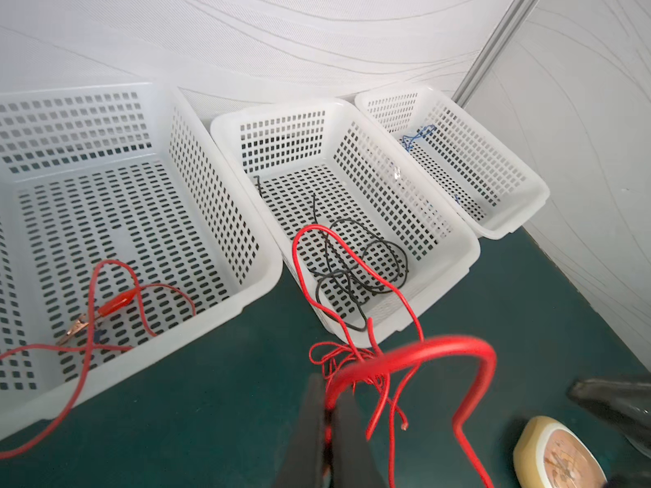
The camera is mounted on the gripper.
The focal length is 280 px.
depth reading for the point at (267, 51) (inches) = 17.1
straight-line distance the point at (581, 126) to the point at (581, 113) (inches) = 0.9
depth gap the point at (581, 126) vs the point at (200, 275) (inches) = 7.2
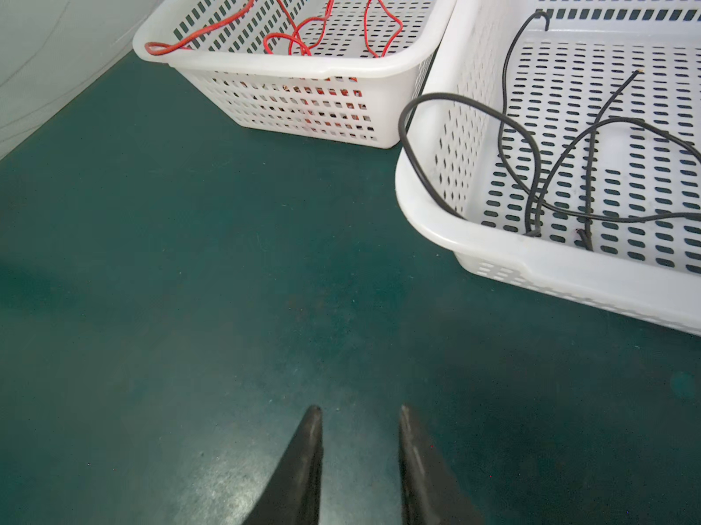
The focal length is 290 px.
depth reading for the point at (122, 84) (inches) = 17.4
straight-line distance the point at (608, 366) to the point at (122, 84) (inches) = 25.3
depth gap the point at (138, 191) vs the point at (657, 163) (inches) = 4.7
